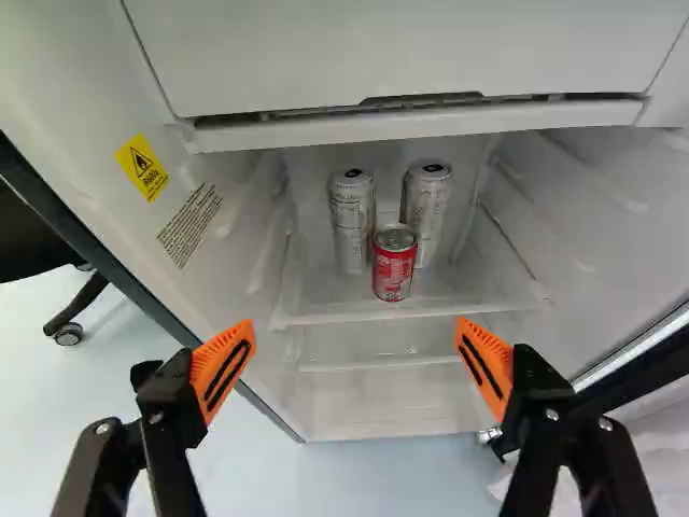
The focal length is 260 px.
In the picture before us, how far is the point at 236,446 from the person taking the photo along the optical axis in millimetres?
605

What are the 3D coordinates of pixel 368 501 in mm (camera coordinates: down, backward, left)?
(480, -525, -29)

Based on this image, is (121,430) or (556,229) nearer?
(121,430)

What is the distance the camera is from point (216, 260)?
0.754ft

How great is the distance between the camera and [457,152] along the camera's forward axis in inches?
18.22

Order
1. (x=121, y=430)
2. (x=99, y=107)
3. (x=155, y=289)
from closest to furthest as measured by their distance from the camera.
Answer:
(x=121, y=430) → (x=99, y=107) → (x=155, y=289)

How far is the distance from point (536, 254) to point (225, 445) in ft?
2.50

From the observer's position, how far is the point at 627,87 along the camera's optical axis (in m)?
0.17

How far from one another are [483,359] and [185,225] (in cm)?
21.7

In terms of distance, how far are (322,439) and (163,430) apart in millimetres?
578

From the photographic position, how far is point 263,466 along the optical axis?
575 mm

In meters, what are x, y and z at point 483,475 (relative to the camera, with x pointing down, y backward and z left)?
(0.444, -0.544, -0.277)

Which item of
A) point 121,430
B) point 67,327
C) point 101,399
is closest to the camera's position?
point 121,430

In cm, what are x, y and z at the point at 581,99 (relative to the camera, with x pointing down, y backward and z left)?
(-12.5, -18.5, -16.8)

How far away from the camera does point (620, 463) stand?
85mm

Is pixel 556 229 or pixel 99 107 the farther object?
pixel 556 229

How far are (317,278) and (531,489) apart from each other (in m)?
0.57

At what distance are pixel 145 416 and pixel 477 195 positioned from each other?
569mm

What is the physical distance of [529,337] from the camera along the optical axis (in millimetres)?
400

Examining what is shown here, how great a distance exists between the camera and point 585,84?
169 millimetres

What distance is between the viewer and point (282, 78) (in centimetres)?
15.5

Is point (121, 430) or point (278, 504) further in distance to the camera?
point (278, 504)

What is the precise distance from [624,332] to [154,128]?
1.445 feet
